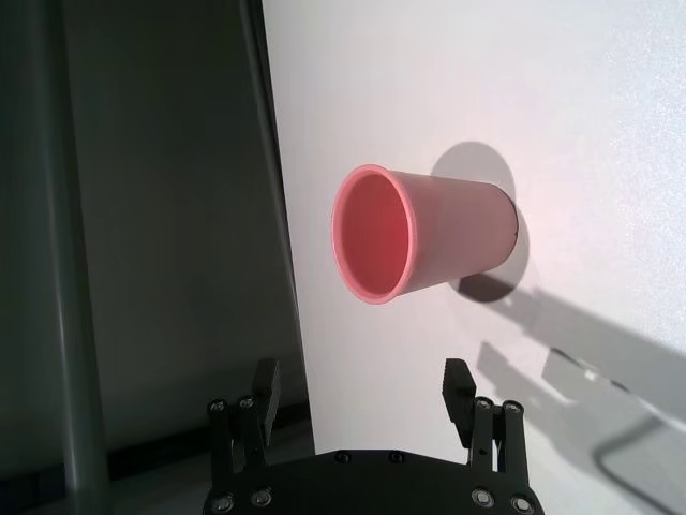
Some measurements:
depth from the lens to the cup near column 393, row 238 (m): 0.238
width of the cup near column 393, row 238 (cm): 5.5
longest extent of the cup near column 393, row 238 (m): 0.097
